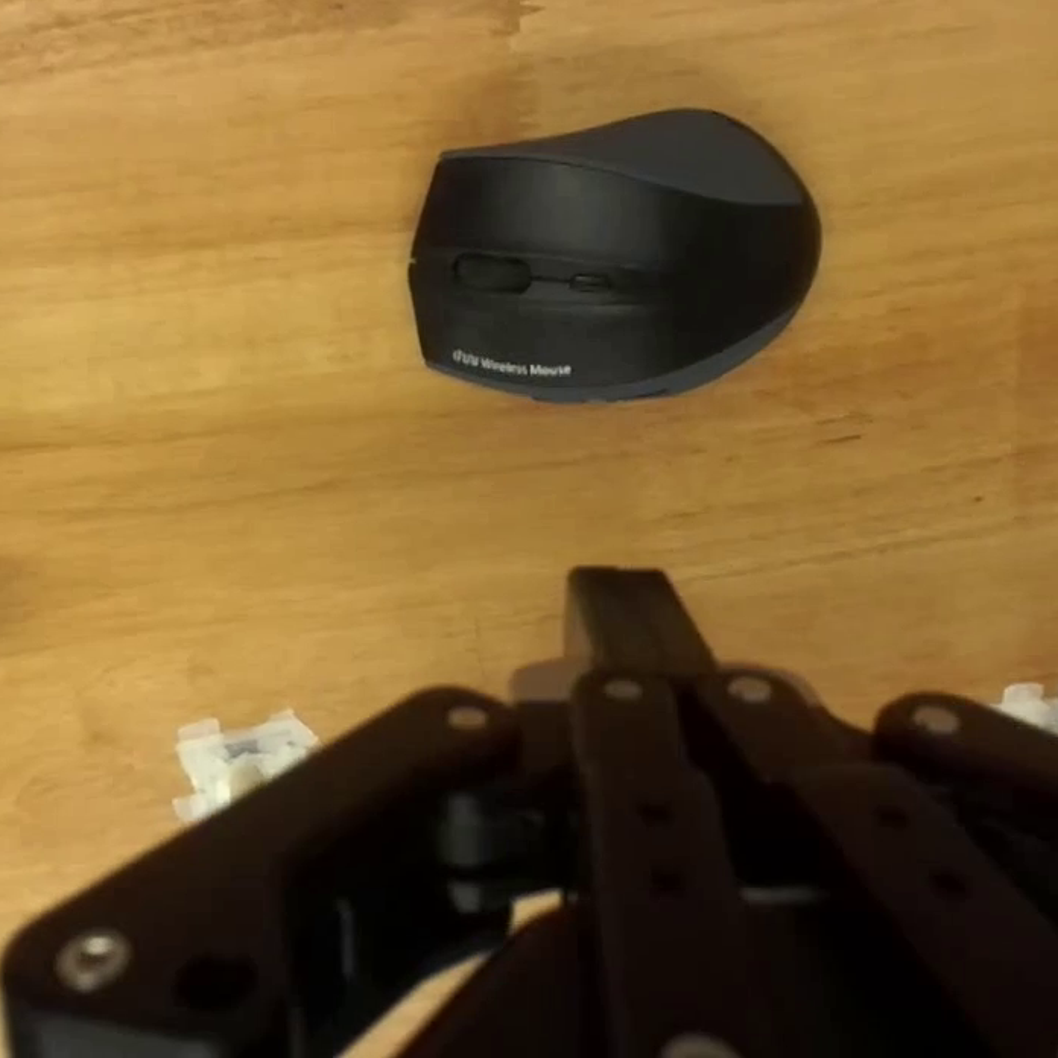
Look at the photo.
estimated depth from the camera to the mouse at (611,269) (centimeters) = 26
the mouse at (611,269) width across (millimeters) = 64
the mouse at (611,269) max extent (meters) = 0.10
